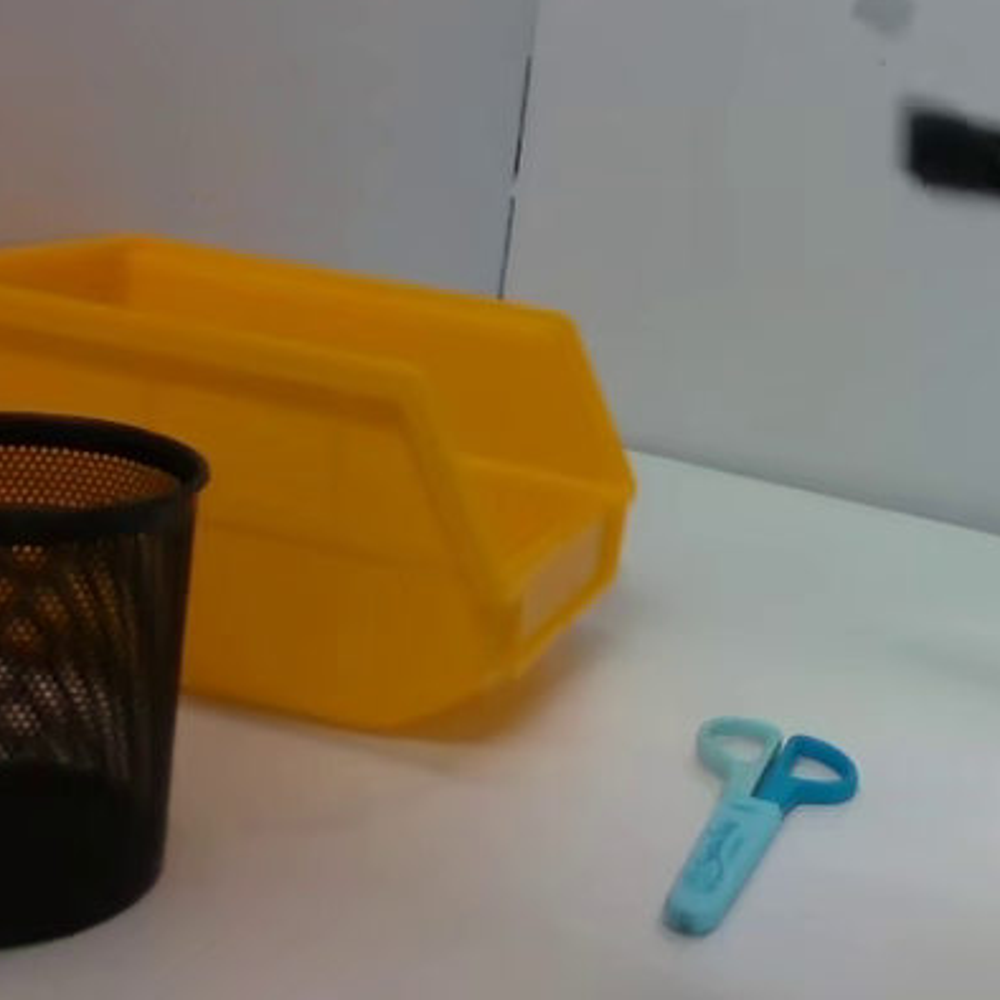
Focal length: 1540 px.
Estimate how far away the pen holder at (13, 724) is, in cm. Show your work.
Real size ≈ 12.8 cm
Edge pixels: (59, 417), (59, 937)
Size in the image = 937 - 417 = 520 px
Depth = focal length · real size / size in the image = 1540 · 12.8 / 520 = 37.9 cm
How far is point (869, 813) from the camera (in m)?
0.484
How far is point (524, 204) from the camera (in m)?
0.899
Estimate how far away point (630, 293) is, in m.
0.891
